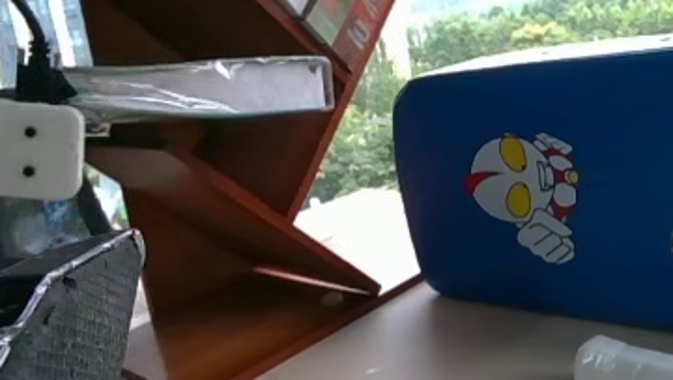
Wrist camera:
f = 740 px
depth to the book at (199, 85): 40 cm
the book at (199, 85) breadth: 3 cm
